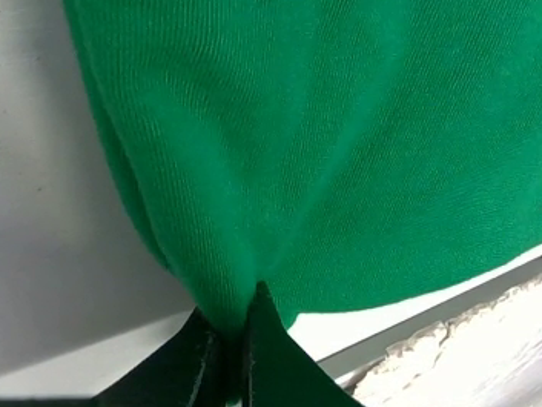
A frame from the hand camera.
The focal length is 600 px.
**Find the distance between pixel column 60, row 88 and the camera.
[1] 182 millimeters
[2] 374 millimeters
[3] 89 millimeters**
3

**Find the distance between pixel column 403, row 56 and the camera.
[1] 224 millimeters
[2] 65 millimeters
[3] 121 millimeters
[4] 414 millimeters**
3

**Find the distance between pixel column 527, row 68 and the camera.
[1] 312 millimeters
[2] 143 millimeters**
2

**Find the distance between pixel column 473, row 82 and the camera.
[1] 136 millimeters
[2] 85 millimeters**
1

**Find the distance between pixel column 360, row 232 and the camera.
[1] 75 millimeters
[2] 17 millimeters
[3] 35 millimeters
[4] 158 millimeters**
4

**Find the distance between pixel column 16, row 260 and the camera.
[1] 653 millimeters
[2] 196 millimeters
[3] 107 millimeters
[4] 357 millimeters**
3

